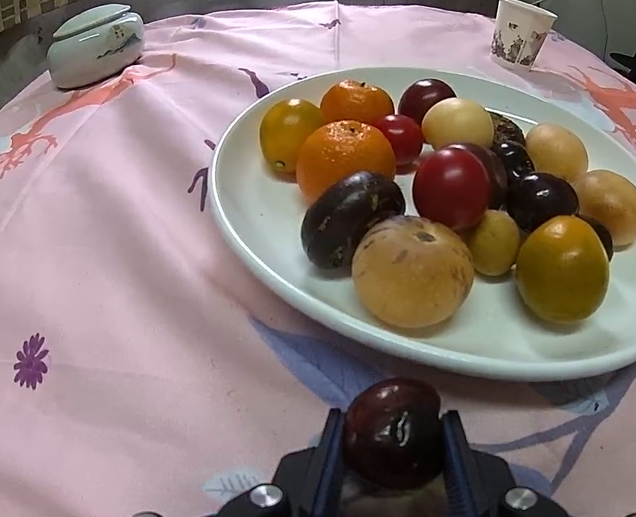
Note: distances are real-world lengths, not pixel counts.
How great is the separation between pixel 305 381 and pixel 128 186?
0.173 metres

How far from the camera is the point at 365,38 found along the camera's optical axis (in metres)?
0.447

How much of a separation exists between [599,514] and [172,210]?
238mm

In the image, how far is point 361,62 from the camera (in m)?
0.389

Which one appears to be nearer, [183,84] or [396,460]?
[396,460]

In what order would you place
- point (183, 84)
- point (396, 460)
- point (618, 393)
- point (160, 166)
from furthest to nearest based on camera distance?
point (183, 84), point (160, 166), point (618, 393), point (396, 460)

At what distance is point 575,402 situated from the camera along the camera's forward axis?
12.7 cm

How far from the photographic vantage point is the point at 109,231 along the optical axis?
206 mm

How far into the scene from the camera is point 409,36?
46.2 centimetres

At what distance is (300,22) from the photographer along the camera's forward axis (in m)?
0.494

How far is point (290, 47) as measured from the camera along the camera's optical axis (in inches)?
16.93

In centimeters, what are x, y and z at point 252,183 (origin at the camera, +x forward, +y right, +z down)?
(20.0, -3.3, -3.8)

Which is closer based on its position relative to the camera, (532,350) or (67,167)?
(532,350)

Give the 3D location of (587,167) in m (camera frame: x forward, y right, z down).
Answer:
(0.206, 0.160, -0.062)

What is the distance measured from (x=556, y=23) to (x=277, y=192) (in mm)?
1248

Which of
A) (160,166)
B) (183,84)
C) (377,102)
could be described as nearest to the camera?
(377,102)

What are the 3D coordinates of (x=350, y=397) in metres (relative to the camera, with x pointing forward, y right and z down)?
(0.133, 0.010, 0.047)

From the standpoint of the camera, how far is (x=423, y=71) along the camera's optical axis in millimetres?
278

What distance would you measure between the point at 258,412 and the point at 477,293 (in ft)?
0.325

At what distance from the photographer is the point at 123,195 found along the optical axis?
0.226 meters

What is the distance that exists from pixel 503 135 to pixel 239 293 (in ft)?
0.566

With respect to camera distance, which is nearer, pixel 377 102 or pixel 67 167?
pixel 377 102

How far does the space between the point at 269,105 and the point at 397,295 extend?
0.156 metres
